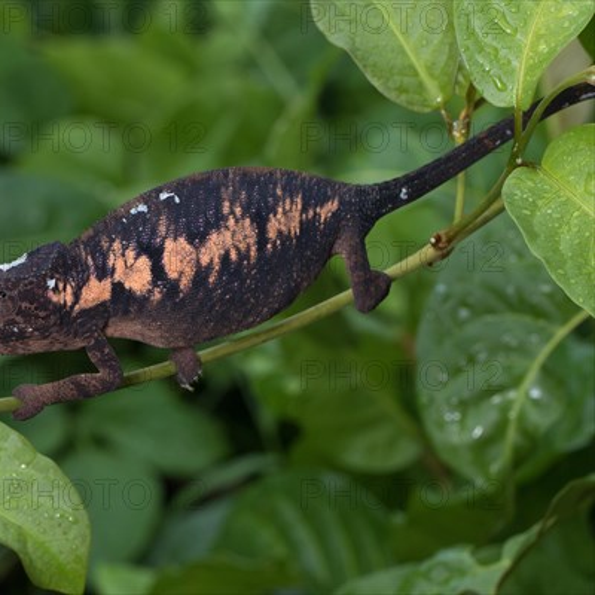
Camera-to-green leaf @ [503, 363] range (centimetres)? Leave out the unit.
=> 48.2
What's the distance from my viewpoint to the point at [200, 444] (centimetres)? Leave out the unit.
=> 66.1
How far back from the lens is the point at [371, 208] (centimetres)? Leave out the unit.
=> 36.0
